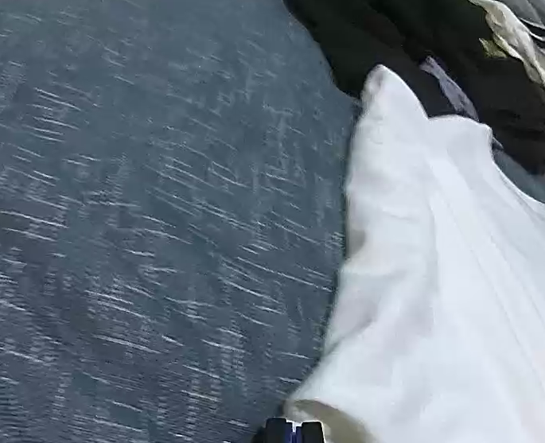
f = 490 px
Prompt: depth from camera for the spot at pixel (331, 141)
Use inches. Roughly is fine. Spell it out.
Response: ten inches

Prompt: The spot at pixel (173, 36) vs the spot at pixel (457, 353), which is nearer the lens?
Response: the spot at pixel (457, 353)

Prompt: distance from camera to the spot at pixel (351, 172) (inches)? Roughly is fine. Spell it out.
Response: nine inches

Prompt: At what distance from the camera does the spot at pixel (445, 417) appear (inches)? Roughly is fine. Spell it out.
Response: six inches

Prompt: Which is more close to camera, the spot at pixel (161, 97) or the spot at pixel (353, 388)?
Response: the spot at pixel (353, 388)

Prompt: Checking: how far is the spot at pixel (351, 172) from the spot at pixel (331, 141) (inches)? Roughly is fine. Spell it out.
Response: one inch

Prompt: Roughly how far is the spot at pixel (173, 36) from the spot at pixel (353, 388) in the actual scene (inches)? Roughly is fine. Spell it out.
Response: eight inches

